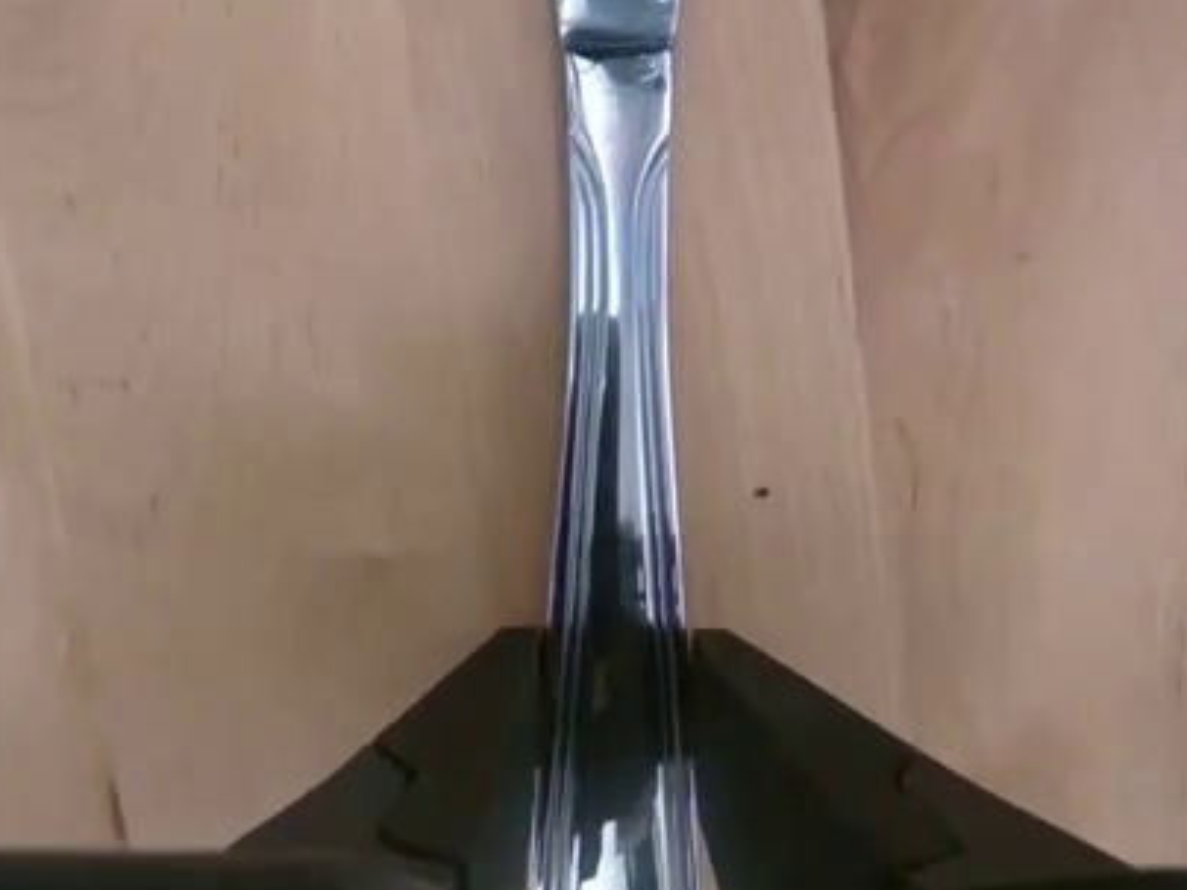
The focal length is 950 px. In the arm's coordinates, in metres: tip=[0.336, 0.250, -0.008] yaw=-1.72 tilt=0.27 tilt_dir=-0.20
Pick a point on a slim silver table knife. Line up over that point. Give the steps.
Slim silver table knife: at (615, 809)
Going straight down, the gripper lands at: (631, 666)
Error right in the image: about -0.002 m
Error up in the image: about -0.016 m
Image right, in the arm's axes = (cos(yaw), sin(yaw)) = (cos(-1.72), sin(-1.72)) = (-0.149, -0.989)
Image up, in the arm's axes = (-sin(yaw), cos(yaw)) = (0.989, -0.149)
Move = error right * image right + error up * image up = -0.002 * (-0.149, -0.989) + (-0.016) * (0.989, -0.149) = (-0.016, 0.004) m
Goal = tip + move = (0.336, 0.250) + (-0.016, 0.004) = (0.320, 0.254) m
Length of the move = sqrt((-0.016)^2 + 0.004^2) = 0.016 m
Lined up already (within 0.02 m)? 0.016 < 0.02, so yes
